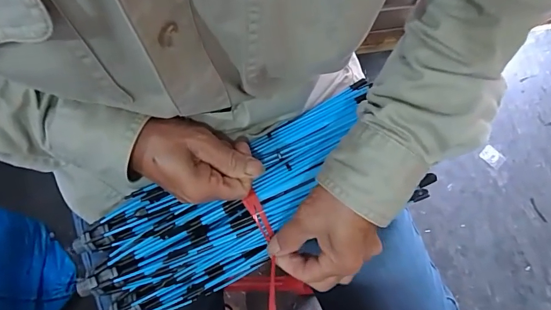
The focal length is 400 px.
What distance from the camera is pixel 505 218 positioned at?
0.98 metres

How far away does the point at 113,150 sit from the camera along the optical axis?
0.28 meters

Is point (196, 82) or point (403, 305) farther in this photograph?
point (403, 305)

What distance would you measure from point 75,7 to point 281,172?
0.687ft

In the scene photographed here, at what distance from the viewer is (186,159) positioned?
0.984ft

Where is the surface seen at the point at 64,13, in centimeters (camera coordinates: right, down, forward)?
(-9.9, -6.6, 18.8)

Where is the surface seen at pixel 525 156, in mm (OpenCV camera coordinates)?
(662, 5, 1045)

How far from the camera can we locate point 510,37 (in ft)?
0.85

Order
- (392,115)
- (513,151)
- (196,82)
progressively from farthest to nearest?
(513,151)
(392,115)
(196,82)

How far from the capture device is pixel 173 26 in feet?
0.67

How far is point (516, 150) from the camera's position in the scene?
105.8cm

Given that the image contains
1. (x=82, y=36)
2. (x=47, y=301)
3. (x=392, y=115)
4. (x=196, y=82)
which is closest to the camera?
(x=82, y=36)

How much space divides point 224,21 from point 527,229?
1.04 m

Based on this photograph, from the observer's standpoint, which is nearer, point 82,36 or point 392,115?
point 82,36

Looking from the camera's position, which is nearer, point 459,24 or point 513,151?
point 459,24

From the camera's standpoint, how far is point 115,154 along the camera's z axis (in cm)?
28.5

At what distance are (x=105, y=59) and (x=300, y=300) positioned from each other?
0.83 metres

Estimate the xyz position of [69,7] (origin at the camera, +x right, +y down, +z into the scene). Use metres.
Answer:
(-0.095, -0.068, 0.186)

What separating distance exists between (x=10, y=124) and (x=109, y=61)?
0.372 feet

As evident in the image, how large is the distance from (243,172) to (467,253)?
83.7 cm

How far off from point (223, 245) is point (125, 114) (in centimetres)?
13.8

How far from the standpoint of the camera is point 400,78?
28.2 cm

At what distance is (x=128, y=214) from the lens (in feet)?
1.20
